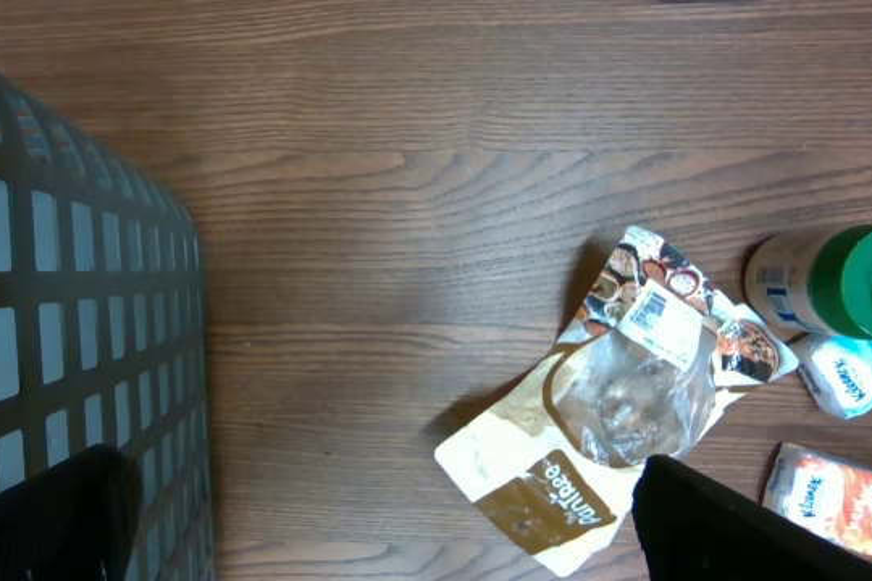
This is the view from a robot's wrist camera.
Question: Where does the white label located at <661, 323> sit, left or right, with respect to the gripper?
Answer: right

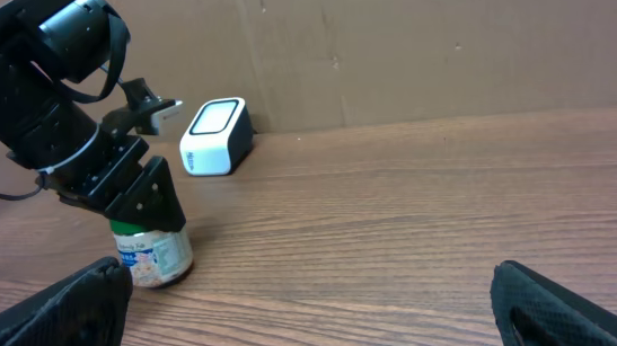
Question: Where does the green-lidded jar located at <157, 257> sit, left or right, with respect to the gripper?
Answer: left

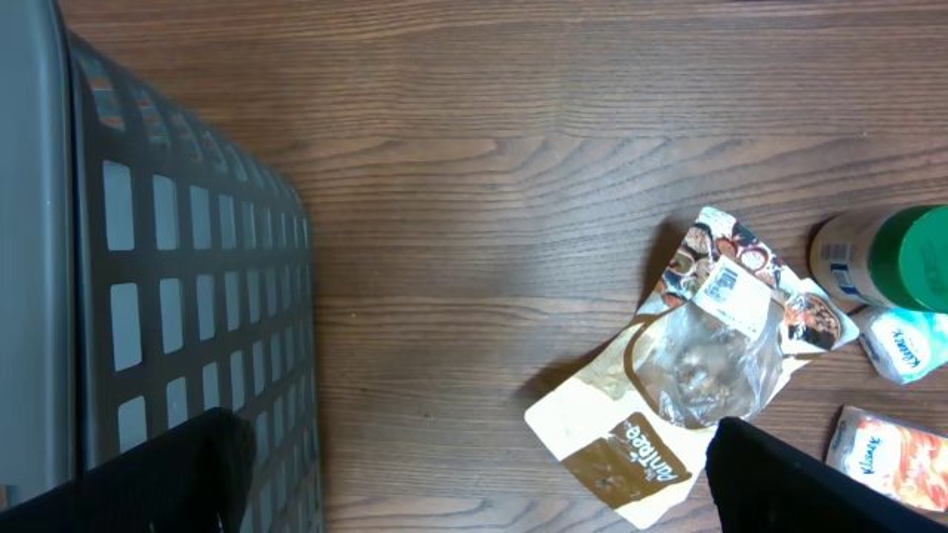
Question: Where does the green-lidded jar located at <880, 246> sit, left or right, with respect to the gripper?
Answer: right

